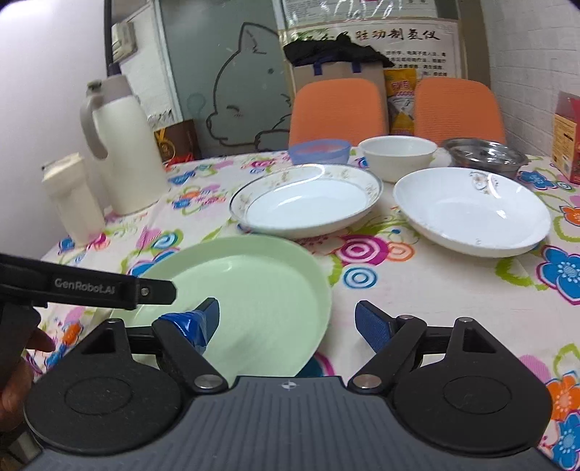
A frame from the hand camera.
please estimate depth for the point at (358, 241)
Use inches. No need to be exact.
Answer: 10
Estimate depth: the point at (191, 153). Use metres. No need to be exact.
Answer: 1.58
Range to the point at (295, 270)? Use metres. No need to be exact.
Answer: 0.20
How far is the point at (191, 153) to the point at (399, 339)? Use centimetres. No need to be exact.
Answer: 174
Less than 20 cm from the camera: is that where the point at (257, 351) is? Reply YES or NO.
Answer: YES.
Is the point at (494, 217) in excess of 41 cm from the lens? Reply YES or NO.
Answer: NO.
